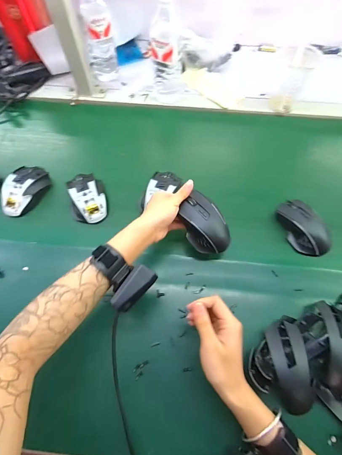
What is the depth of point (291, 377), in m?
0.358
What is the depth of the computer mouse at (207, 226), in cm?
44.0
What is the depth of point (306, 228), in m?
0.470
